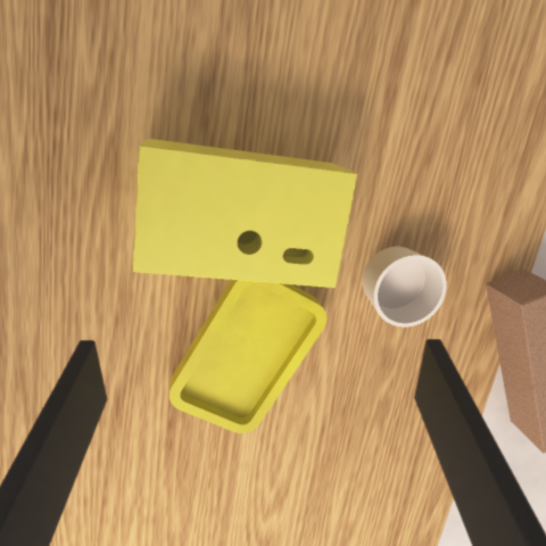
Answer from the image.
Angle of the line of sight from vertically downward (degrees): 21°
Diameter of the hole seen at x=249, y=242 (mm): 13 mm
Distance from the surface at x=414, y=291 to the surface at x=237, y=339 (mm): 118 mm
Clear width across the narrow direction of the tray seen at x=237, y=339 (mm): 51 mm
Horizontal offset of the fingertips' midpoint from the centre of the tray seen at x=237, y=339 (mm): 90 mm
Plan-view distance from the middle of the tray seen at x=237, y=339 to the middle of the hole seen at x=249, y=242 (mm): 83 mm
